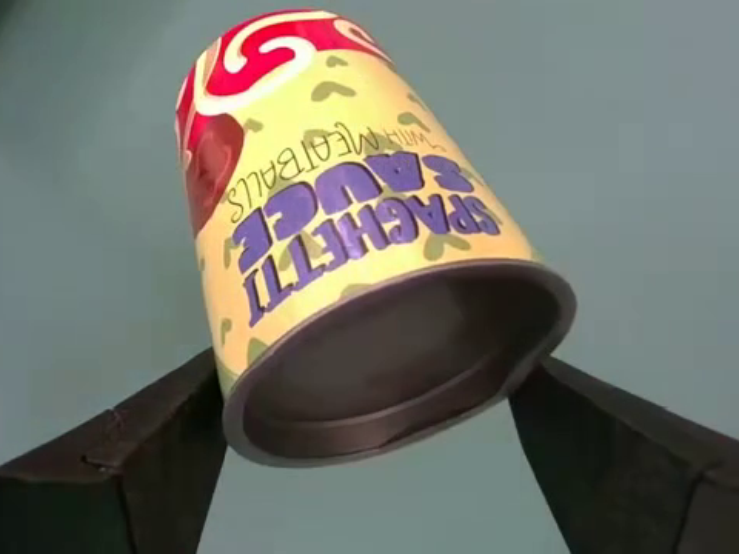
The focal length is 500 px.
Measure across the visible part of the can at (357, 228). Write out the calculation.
True span ≈ 5.5 cm
Opposite edges: (198, 255), (500, 205)
Span in pixels = √((500 − 198)² + (255 − 205)²) = 306 px
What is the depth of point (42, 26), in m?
0.22
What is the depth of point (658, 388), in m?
0.22
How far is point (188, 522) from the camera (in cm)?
8.1
